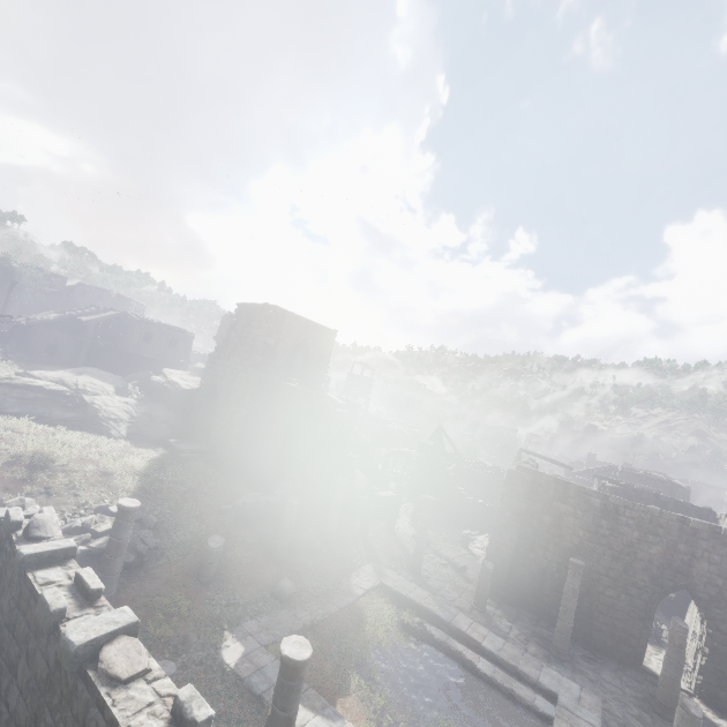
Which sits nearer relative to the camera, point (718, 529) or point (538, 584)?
point (718, 529)

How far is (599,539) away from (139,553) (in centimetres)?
1989

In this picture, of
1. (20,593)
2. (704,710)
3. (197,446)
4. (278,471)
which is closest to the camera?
(20,593)

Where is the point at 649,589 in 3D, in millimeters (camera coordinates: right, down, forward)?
(12716, 10094, 16514)

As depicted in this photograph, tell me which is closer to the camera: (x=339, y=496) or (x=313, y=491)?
(x=339, y=496)

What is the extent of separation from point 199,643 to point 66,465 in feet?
31.8

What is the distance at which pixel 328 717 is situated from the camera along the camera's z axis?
371 inches

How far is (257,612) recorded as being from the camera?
12.8m

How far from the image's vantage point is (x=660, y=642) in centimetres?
1866

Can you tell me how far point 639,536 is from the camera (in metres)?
17.1

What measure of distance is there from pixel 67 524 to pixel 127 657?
35.0ft

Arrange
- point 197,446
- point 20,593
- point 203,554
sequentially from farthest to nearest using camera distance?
point 197,446 > point 203,554 > point 20,593

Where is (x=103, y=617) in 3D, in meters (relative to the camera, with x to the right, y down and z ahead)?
(-3.65, 3.58, 5.14)

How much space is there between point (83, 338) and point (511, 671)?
116 feet

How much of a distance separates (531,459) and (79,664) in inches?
873

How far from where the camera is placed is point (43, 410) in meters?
20.0

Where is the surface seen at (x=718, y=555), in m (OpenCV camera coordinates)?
(14.87, 8.10, 15.57)

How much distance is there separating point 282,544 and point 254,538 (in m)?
1.38

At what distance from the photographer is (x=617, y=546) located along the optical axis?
17404 millimetres

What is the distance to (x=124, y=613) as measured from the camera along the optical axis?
5295 mm

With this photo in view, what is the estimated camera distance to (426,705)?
11432 millimetres

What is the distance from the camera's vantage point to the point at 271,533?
17.4 meters
